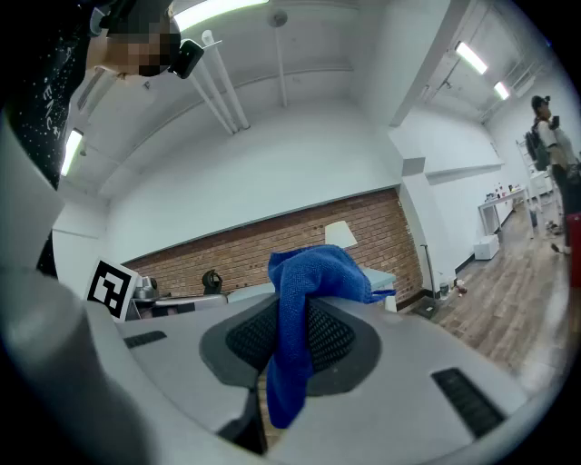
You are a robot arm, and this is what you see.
Report the depth value at the lamp located at <341, 235>.
83.5 cm.
Estimate the camera's range to point <316, 312>.
8.4 cm.
Quick one: point <315, 114> or the cloth located at <299, 327>, which is farther out from the camera?
Point <315, 114>.
From the camera, how far is point <327, 329>?
7.2 cm.
point <313, 284> vs point <392, 193>, which is further away
Point <392, 193>.
Kindly provide the distance between the cloth located at <299, 327> and point <261, 266>.
145.1 cm.
